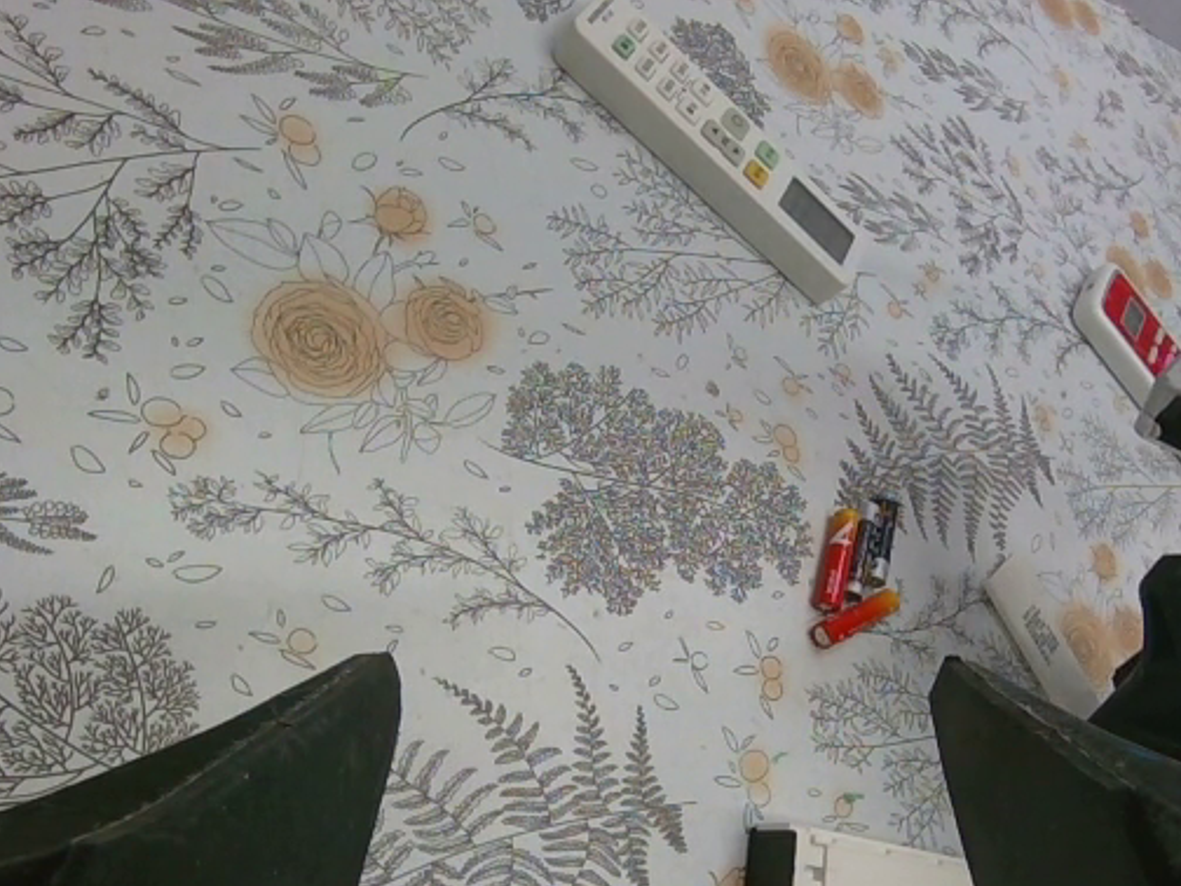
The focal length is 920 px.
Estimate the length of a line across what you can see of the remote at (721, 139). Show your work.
Actual size ~ 3.7 cm
Endpoints: (682, 180), (744, 116)
Size in pixels = sqrt((744 - 682)**2 + (180 - 116)**2) = 89 px
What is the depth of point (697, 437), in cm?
34.5
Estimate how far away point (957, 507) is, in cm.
41.8
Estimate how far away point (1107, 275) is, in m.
0.52
